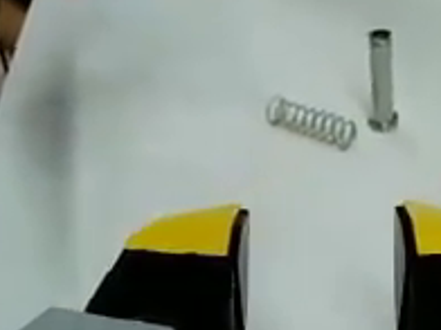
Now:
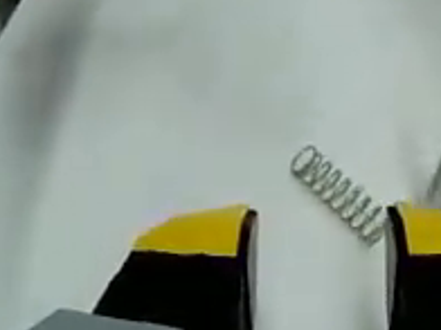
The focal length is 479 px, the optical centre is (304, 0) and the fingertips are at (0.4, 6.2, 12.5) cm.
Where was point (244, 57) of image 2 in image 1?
[209, 63]
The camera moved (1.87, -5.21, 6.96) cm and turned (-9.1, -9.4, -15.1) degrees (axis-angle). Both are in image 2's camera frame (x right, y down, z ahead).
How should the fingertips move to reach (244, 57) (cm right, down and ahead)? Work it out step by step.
In image 1: (209, 63)
Lens distortion: small
With the camera's turn undone = (209, 63) rotated by (9.1, 9.4, 15.1) degrees = (285, -29)
Shift in y = -29 − 57 = -86 px
Pixels from centre = -29 − 0 = -29 px
Depth = (focal length × move down − pixels from centre × move ahead) ÷ shift = (479 × (-5.21) − (-29) × 6.96) ÷ (-86) = (-2495.59 − (-201.84)) ÷ (-86) = -2293.75 ÷ (-86) = 26.7 cm
Right of the camera = (x − centre x) × depth ÷ focal length = (244 − 304) × 26.7 ÷ 479 = -3.3 cm
Down from the camera = (y − centre y) × depth ÷ focal length = (57 − 0) × 26.7 ÷ 479 = 3.2 cm
From the fingertips = (right, down, depth) − fingertips = (-3.3, 3.2, 26.7) − (0.4, 6.2, 12.5) = (-3.7, -3.0, 14.2) cm
Is that point where the fingertips would close? no
